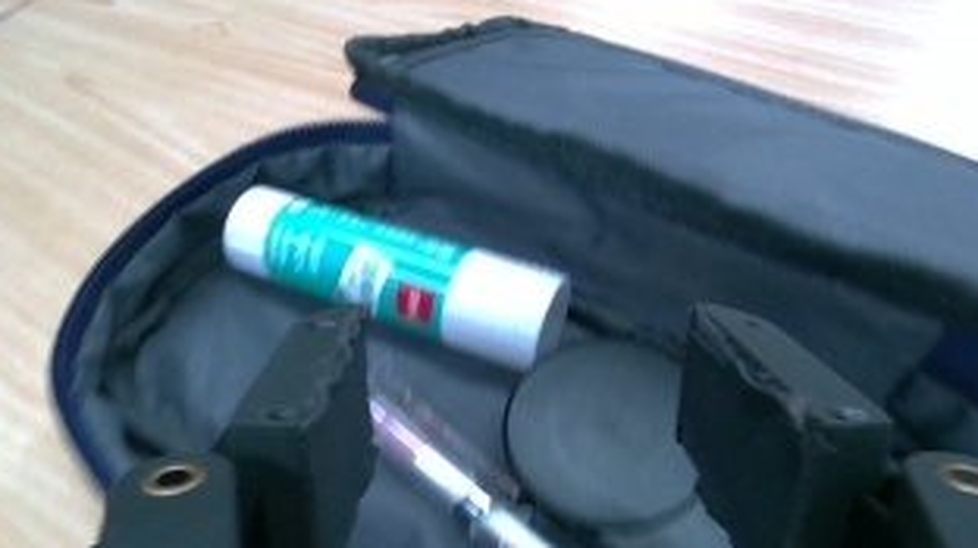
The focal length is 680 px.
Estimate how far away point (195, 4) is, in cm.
33.4
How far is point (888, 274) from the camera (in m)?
0.132
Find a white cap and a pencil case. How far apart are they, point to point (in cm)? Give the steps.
White cap: at (509, 299), depth ≈ 16.6 cm
Pencil case: at (559, 148), depth ≈ 17.0 cm
Difference across the image ≈ 4.0 cm
Depth difference = 17.0 - 16.6 = 0.4 cm
Total distance = √(difference across the image² + depth difference²) = √(4.0² + 0.4²) = 4.0 cm
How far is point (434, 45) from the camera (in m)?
0.223
